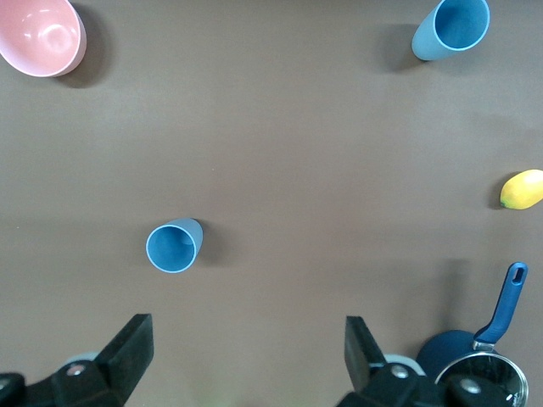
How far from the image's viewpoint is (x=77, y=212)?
609 mm

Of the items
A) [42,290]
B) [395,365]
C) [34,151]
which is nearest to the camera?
[395,365]

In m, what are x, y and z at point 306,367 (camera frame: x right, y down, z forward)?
(0.068, 0.334, 0.670)

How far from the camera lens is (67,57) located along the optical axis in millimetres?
544

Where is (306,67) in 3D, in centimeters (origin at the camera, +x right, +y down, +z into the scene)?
(5.7, -23.7, 56.3)

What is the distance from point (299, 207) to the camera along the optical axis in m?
0.61

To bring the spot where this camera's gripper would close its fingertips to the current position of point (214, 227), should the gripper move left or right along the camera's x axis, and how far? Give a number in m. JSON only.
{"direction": "left", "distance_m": 0.100}

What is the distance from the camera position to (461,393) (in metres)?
0.09

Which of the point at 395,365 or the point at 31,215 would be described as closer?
the point at 395,365

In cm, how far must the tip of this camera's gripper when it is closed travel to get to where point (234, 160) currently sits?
45.4

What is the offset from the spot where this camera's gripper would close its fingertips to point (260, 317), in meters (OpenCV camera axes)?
(-0.014, 0.163, 0.484)

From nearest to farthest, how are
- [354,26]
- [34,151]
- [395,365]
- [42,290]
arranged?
[395,365]
[354,26]
[34,151]
[42,290]

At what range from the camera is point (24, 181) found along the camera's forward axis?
1.962 feet

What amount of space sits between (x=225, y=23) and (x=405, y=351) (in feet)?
2.32

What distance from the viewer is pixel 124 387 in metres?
0.12

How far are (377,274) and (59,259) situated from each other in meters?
0.61

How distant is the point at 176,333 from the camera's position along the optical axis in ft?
2.15

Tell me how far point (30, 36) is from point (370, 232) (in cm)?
67.5

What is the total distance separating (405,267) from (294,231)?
0.23m

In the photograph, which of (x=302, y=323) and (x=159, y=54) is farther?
(x=302, y=323)

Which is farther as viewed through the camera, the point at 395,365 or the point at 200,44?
the point at 200,44

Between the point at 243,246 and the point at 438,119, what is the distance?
421 mm

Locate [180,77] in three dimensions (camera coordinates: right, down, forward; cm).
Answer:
(-16.2, -22.1, 56.6)

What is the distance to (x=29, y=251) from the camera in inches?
24.51

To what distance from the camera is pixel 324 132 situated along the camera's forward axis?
0.58 metres

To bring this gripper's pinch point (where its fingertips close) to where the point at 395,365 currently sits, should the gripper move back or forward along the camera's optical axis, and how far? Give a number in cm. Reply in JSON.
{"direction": "back", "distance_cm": 5.7}

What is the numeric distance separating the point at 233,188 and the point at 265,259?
147mm
